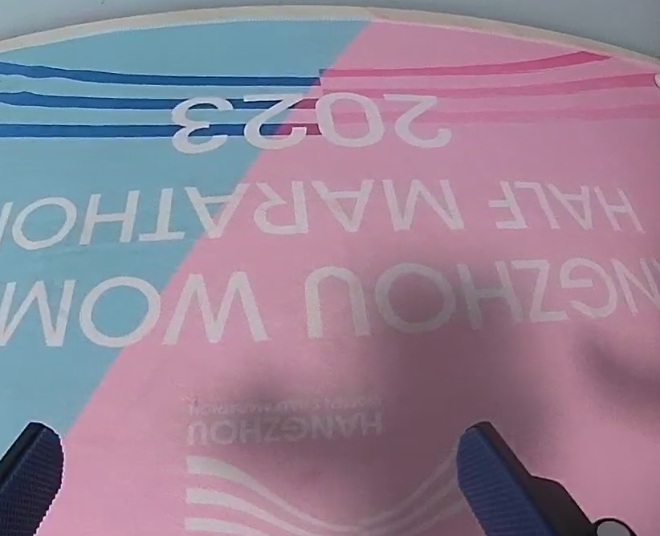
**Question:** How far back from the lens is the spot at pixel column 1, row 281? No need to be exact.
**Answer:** 27 centimeters.

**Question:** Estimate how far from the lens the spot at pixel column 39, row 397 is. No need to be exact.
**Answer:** 23 centimeters.

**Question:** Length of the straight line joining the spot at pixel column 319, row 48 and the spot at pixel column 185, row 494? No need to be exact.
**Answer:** 41 centimeters.

